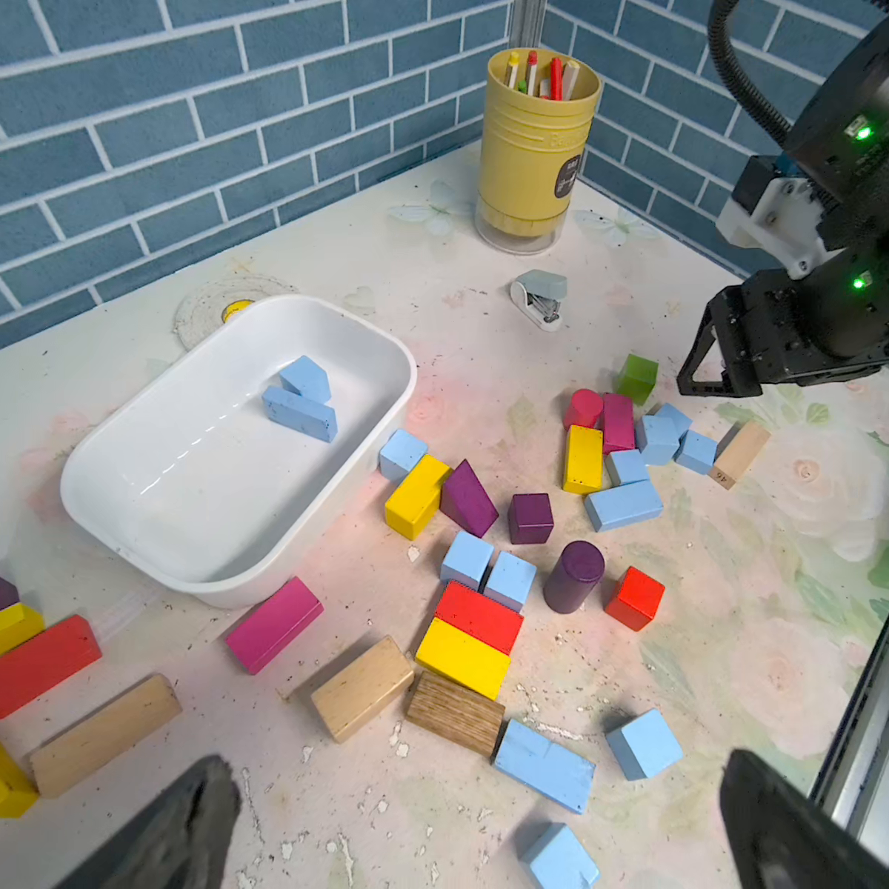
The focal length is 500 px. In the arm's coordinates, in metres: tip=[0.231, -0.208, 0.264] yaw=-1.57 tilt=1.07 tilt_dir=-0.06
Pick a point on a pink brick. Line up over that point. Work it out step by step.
Pink brick: pixel (275, 621)
Where the gripper would land: (429, 811)
Gap right in the picture ≈ -0.110 m
Gap up in the picture ≈ 0.102 m
Picture right, in the arm's axes = (cos(yaw), sin(yaw)) = (cos(-1.57), sin(-1.57)) = (0.001, -1.000)
Picture up, in the arm's axes = (-sin(yaw), cos(yaw)) = (1.000, 0.001)
Move = gap right * picture right + gap up * picture up = -0.110 * (0.001, -1.000) + 0.102 * (1.000, 0.001) = (0.102, 0.110) m
Target = tip + move = (0.231, -0.208) + (0.102, 0.110) = (0.333, -0.098) m
Length of the move = sqrt(0.102^2 + 0.110^2) = 0.150 m
Lined up before the move (within 0.02 m)? 0.150 >= 0.02, so no
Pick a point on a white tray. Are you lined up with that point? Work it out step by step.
White tray: pixel (196, 486)
Where the gripper would land: (429, 811)
Gap right in the picture ≈ -0.195 m
Gap up in the picture ≈ 0.205 m
Picture right, in the arm's axes = (cos(yaw), sin(yaw)) = (cos(-1.57), sin(-1.57)) = (0.001, -1.000)
Picture up, in the arm's axes = (-sin(yaw), cos(yaw)) = (1.000, 0.001)
Move = gap right * picture right + gap up * picture up = -0.195 * (0.001, -1.000) + 0.205 * (1.000, 0.001) = (0.205, 0.195) m
Target = tip + move = (0.231, -0.208) + (0.205, 0.195) = (0.436, -0.013) m
Length of the move = sqrt(0.205^2 + 0.195^2) = 0.283 m
Lined up (within 0.02 m)? 0.283 >= 0.02, so no
